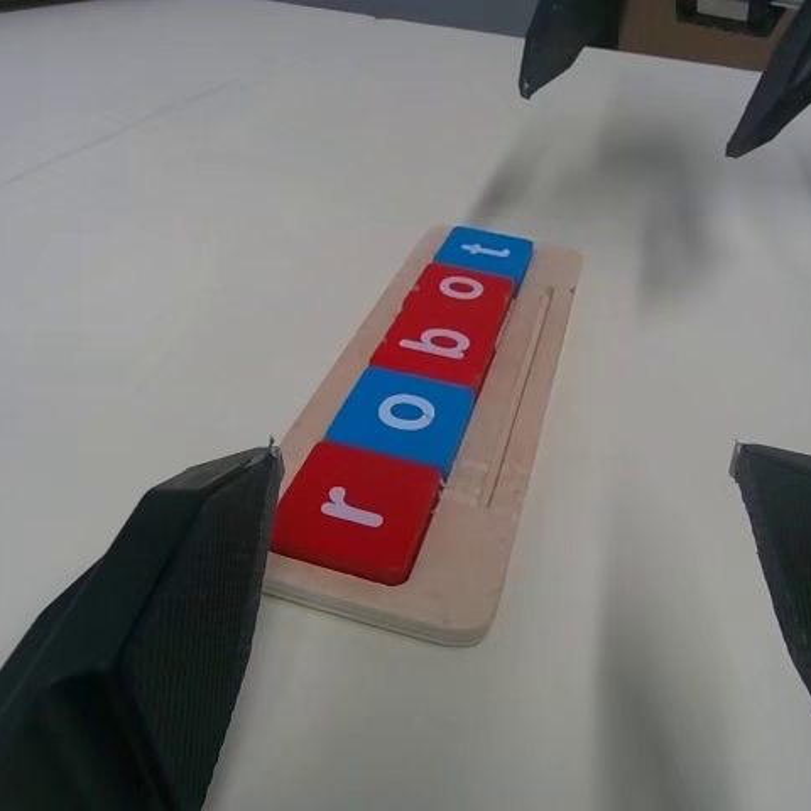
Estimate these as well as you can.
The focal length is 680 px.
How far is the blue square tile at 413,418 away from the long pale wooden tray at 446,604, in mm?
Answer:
51
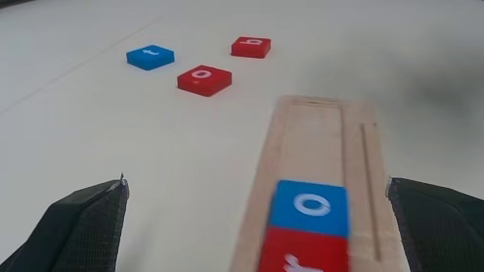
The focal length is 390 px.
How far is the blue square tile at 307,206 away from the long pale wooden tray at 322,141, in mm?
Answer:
66
